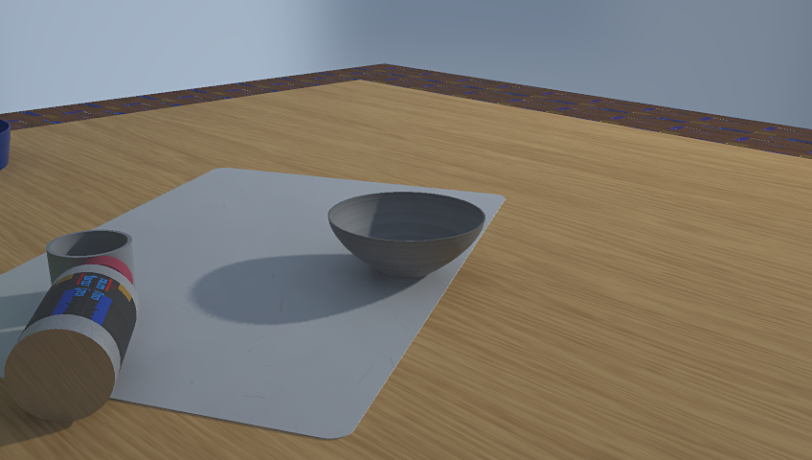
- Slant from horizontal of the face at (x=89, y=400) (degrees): 90°
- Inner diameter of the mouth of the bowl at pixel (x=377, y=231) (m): 0.100 meters
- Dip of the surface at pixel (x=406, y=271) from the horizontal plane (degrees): 39°
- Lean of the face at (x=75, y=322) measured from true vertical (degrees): 72°
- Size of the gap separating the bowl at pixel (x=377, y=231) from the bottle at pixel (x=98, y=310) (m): 0.124 meters
